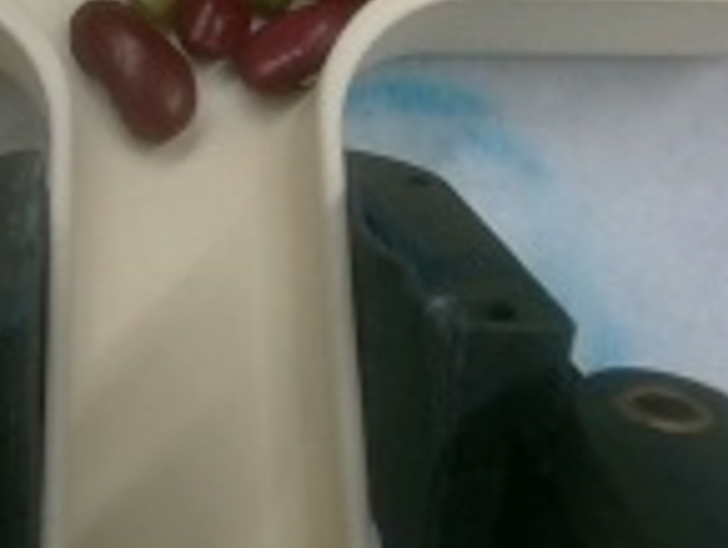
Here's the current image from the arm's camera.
farther from camera: the spot at column 544, row 334 or the spot at column 123, row 384? Answer: spot at column 123, row 384
what depth is the spot at column 338, row 384 at
(in centimetres) Just the number. Answer: 9.8
In terms of depth, which comes first from the camera: the spot at column 655, row 138 or the spot at column 133, row 153? Answer: spot at column 133, row 153
I need to know: is the spot at column 459, row 319 nearer the camera than the spot at column 163, row 545 is? Answer: Yes.
